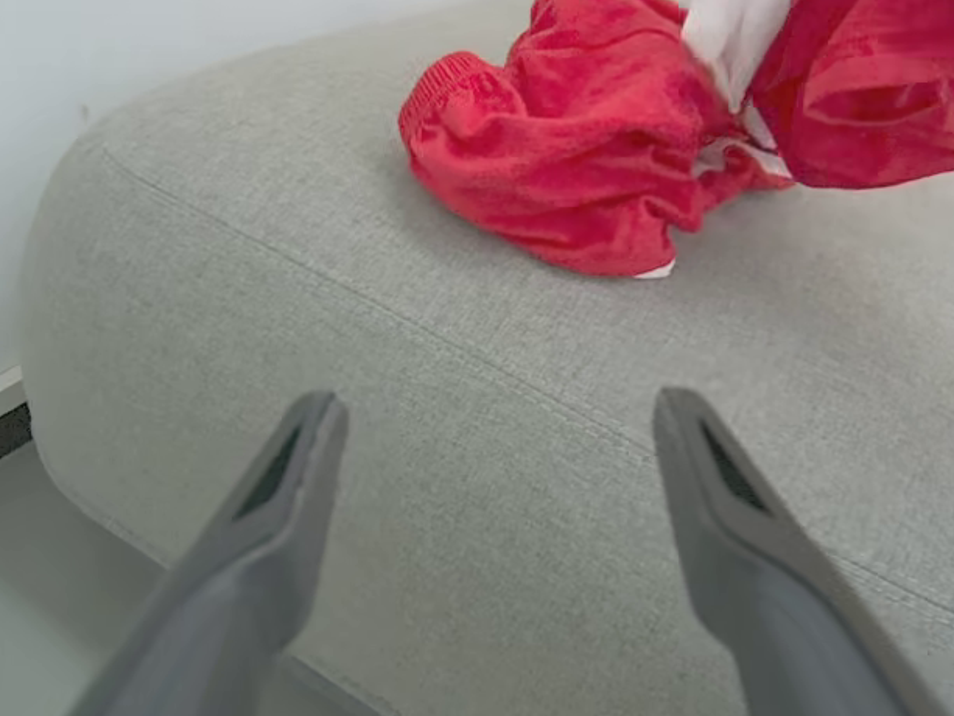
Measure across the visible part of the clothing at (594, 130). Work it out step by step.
True size ~ 11.6 cm
Edge pixels: (466, 219), (696, 60)
Size in pixels = sqrt((696 - 466)**2 + (219 - 60)**2) = 280 px
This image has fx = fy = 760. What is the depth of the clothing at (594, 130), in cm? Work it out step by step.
Depth = focal length * true size / size in pixels = 760 * 11.6 / 280 = 31.5 cm
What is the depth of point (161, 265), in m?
0.350
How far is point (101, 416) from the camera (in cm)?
39.5
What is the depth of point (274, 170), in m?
0.358
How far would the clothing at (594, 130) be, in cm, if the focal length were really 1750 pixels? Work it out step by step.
Depth = focal length * true size / size in pixels = 1750 * 11.6 / 280 = 72.5 cm
